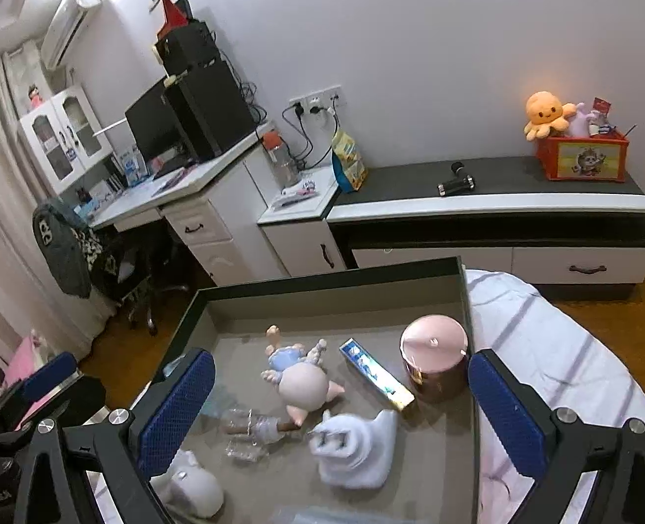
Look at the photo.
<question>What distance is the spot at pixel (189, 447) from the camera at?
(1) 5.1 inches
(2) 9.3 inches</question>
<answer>2</answer>
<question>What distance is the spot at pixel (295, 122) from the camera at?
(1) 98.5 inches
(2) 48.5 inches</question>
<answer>2</answer>
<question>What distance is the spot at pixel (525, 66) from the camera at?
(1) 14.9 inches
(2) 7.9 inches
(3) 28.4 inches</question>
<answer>3</answer>
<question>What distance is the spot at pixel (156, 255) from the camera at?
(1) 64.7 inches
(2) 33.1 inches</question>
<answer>1</answer>
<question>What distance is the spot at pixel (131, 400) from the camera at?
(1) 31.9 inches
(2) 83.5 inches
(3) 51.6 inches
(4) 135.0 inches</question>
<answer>3</answer>
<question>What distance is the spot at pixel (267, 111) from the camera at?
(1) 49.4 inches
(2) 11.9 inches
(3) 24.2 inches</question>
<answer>1</answer>
